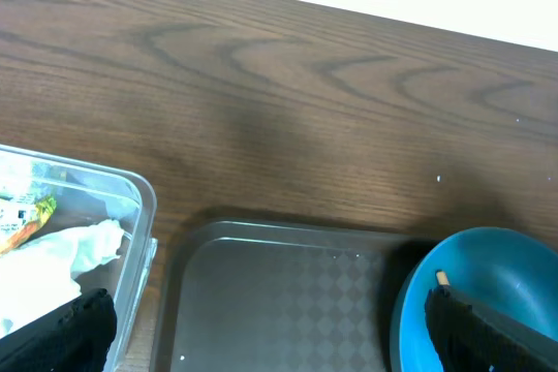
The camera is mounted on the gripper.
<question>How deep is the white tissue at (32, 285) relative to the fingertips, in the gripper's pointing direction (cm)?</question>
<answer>Approx. 10.3 centimetres.</answer>
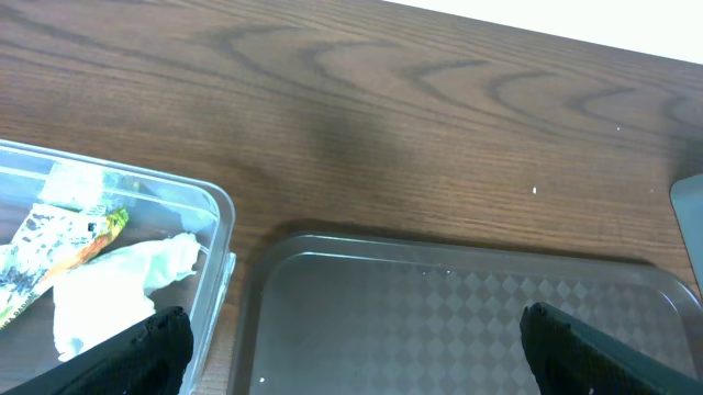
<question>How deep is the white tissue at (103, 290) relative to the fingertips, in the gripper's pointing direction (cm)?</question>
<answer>Approx. 10.8 centimetres.</answer>
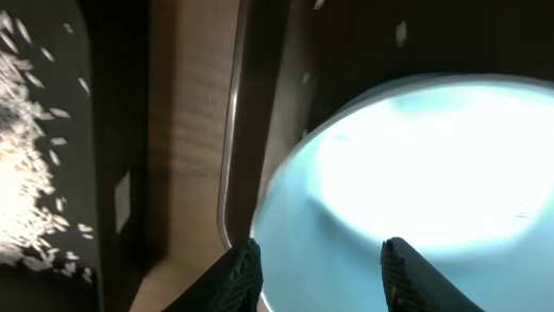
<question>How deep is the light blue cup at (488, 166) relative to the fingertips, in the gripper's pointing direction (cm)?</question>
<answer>Approx. 4.5 centimetres.</answer>
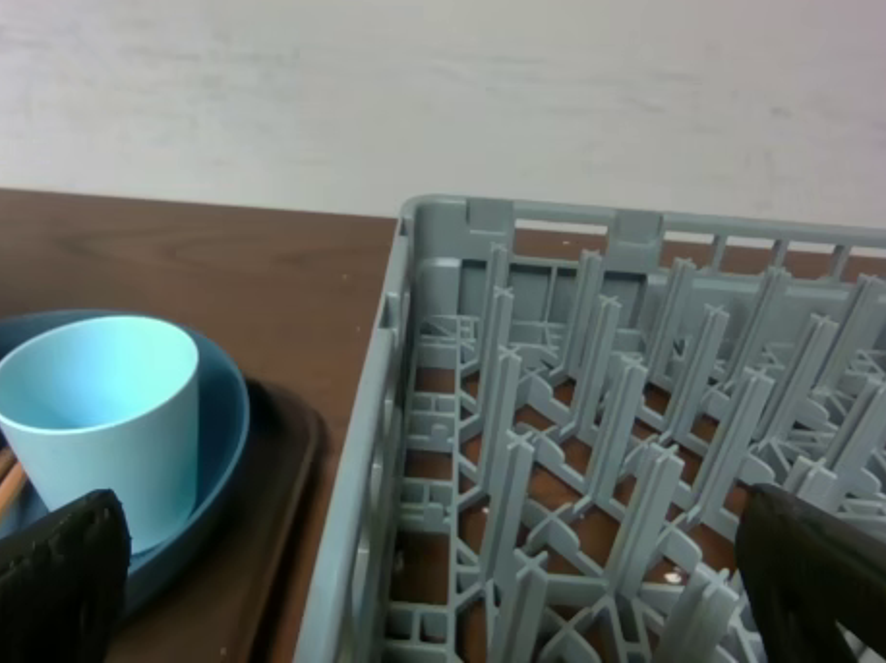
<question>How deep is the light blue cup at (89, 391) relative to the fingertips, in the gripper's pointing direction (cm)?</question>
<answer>Approx. 16.6 centimetres.</answer>
